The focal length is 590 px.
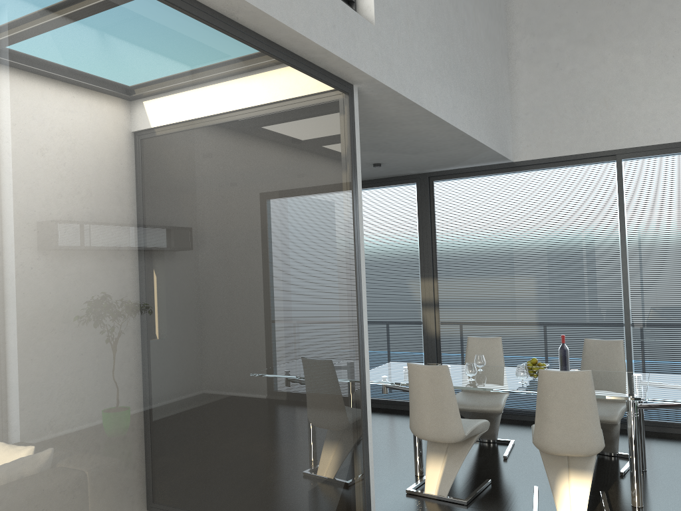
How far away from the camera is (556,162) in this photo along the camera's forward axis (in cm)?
601

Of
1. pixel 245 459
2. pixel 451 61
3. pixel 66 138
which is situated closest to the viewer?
pixel 66 138

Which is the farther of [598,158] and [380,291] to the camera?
[380,291]

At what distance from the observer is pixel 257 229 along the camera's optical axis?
252 cm

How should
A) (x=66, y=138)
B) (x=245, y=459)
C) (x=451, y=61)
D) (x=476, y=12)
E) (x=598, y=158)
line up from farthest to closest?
(x=598, y=158) > (x=476, y=12) > (x=451, y=61) > (x=245, y=459) > (x=66, y=138)

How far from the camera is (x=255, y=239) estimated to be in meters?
2.50

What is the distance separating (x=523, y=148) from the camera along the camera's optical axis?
6.14m

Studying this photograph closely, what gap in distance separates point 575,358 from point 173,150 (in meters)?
5.04

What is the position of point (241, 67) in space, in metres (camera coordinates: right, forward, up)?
(-0.42, 2.47, 0.79)

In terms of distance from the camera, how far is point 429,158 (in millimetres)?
5798

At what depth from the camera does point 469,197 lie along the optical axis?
645 cm

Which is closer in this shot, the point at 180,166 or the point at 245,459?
the point at 180,166

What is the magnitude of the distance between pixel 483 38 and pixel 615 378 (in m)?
3.13

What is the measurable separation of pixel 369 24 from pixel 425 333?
13.6 ft

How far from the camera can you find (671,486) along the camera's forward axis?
4.24 metres

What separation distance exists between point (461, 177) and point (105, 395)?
17.3 ft

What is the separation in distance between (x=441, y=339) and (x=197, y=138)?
489cm

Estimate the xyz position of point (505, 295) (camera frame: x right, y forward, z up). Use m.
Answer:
(1.75, 6.27, -0.42)

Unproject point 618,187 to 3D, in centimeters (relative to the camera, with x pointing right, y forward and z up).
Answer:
(269, 571, 66)

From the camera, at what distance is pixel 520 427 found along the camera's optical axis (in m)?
5.88

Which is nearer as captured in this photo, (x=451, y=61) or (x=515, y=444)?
(x=451, y=61)

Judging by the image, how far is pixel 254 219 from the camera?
98.3 inches

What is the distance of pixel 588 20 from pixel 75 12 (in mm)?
5443
